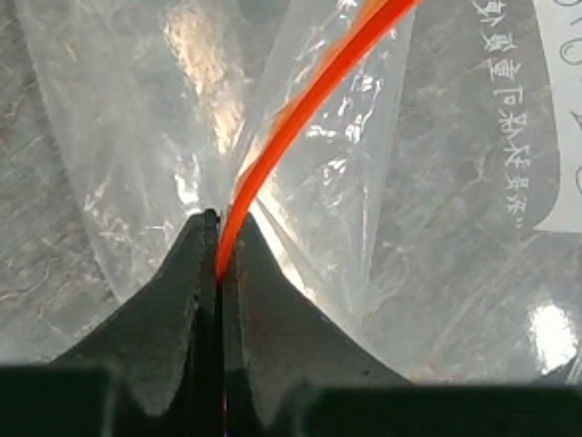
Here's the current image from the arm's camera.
Range to point (257, 132)? No need to be exact.
=> 32 cm.
Which is farther away in this picture, point (565, 342) or point (263, 60)?
=> Point (565, 342).
In this picture, how far from the camera is point (334, 289)? No need to be exact.
=> 36 cm.
What's the camera depth reading for point (118, 273)? No need to be exact.
=> 32 cm.
10 cm — is point (151, 126) closer than that to the camera? Write 1 for yes and 0 for no.
=> 0
what depth is point (527, 114) at
No need to be exact.
=> 38 cm.
